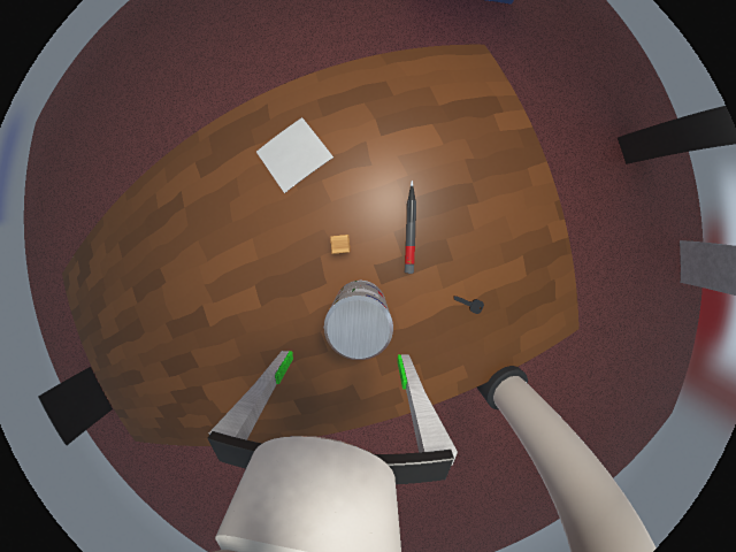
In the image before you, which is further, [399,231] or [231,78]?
[231,78]

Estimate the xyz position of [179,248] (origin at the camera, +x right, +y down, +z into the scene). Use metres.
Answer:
(-0.333, -0.048, 0.347)

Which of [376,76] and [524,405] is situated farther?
[376,76]

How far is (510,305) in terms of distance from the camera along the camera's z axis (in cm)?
36.6

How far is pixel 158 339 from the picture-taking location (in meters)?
0.37

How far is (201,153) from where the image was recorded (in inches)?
12.76

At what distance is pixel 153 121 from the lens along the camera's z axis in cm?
85.0

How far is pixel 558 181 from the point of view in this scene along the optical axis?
3.059ft

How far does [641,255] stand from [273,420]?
228.8cm

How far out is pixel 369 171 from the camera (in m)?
0.34

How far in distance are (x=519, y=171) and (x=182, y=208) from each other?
1.912 ft

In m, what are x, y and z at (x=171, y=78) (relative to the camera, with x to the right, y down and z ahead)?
(-1.200, -1.207, 0.810)

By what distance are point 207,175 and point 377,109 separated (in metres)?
0.30

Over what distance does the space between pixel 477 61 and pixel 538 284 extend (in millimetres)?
429

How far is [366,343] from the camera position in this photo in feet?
0.84

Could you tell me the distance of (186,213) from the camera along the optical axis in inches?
13.32

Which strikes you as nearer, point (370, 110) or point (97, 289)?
point (370, 110)

